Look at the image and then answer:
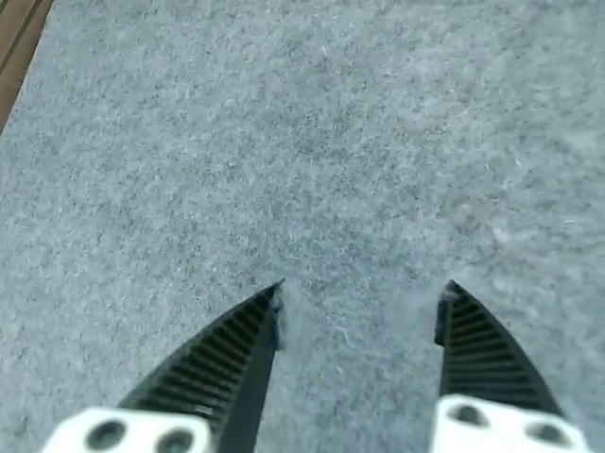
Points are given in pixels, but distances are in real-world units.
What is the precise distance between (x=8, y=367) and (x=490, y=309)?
0.280 meters

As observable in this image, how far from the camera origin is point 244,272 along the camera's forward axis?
19.1 cm

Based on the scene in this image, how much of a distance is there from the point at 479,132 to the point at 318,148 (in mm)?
66

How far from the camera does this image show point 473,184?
151 millimetres

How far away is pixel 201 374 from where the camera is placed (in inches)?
3.66

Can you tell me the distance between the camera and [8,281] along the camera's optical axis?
290 mm

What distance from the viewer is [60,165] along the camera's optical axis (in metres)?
0.296

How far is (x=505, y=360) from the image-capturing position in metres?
0.091

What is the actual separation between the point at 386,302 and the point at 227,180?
0.100 meters

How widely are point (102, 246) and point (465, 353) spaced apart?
21.5cm

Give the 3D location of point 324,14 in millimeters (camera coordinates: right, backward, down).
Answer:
(10, -202, -100)

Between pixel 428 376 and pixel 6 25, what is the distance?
429 mm

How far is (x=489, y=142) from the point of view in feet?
0.496

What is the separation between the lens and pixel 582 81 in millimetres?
141

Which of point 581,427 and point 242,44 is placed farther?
point 242,44

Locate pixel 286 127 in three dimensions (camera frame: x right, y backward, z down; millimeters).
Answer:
(-7, -198, -46)

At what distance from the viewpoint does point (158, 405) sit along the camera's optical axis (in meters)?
0.083

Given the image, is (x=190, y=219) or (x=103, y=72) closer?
(x=190, y=219)

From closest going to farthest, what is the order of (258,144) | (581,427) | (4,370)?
1. (581,427)
2. (258,144)
3. (4,370)

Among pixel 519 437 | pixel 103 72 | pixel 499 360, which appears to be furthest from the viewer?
pixel 103 72

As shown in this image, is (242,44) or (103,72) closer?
(242,44)

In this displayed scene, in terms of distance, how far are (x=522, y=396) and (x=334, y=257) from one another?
0.096 m

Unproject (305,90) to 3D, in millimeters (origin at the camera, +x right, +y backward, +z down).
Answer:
(1, -198, -63)
